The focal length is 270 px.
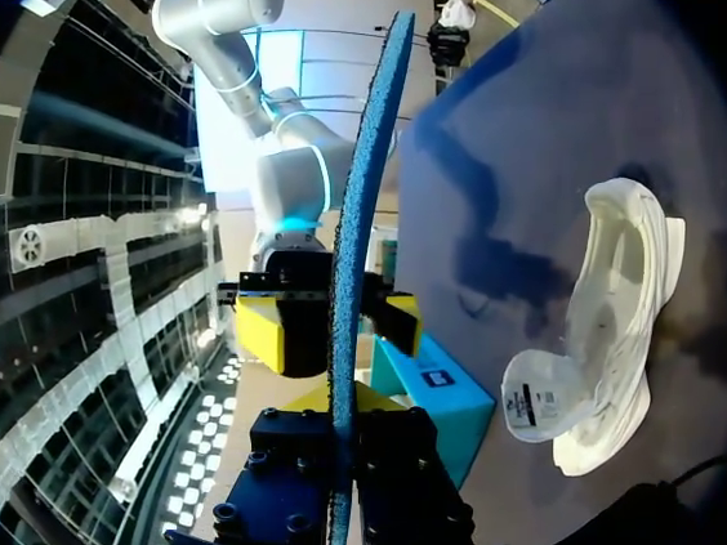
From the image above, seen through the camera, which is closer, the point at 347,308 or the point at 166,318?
the point at 347,308

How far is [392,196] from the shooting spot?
86.77 inches

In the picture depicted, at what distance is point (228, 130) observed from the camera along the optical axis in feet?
4.350

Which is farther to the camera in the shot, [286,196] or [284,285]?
[286,196]

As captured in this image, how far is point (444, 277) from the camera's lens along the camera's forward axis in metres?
0.626

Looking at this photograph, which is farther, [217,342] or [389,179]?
[217,342]

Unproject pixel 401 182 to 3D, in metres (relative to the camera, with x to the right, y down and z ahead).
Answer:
(0.140, -0.324, 0.941)

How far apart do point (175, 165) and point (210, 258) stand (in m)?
2.680

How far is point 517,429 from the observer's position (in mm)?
140

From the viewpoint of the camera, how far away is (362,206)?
6.6 centimetres

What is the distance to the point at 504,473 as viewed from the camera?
31.5cm

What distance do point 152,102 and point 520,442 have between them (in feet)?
22.147

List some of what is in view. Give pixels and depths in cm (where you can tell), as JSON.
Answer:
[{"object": "insole", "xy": [355, 219], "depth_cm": 6.7}, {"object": "shoe", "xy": [605, 336]}]

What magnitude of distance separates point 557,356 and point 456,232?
426 mm

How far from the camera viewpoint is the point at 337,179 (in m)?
0.341

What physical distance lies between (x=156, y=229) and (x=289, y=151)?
20.052 ft

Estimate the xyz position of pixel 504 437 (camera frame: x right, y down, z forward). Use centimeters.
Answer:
(23.8, 26.8, 34.5)

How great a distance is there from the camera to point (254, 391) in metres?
2.396
